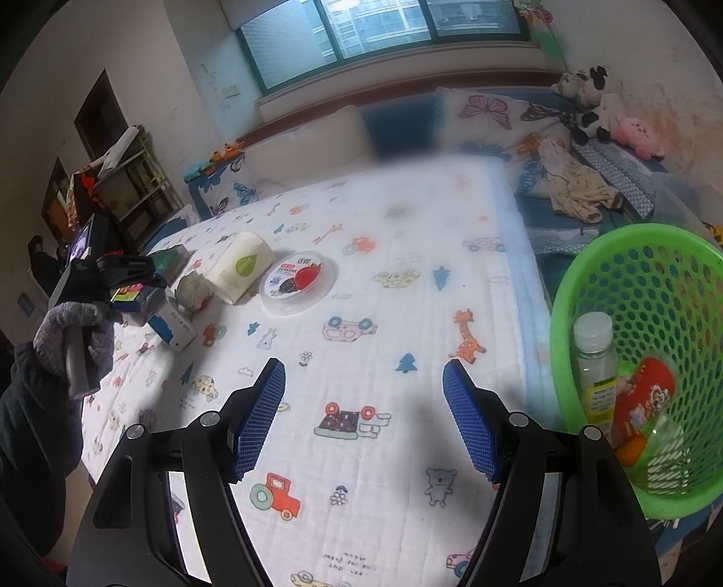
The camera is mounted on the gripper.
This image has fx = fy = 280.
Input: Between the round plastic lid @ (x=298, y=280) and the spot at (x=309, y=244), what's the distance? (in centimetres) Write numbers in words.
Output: ten centimetres
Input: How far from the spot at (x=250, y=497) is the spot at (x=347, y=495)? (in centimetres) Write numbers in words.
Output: eight centimetres
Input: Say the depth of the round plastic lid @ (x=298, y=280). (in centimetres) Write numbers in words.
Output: thirty-one centimetres
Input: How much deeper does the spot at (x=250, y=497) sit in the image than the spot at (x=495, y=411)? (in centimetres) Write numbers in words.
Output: eight centimetres
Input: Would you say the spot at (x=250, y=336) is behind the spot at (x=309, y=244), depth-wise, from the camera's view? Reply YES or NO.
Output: NO
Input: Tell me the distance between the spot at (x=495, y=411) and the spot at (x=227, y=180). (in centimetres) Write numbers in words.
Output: one hundred fifty-five centimetres
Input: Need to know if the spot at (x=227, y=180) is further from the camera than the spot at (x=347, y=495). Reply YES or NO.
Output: YES
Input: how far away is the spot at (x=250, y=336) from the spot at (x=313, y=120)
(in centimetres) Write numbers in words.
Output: one hundred forty-seven centimetres
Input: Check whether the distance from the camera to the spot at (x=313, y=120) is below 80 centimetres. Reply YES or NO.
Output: NO
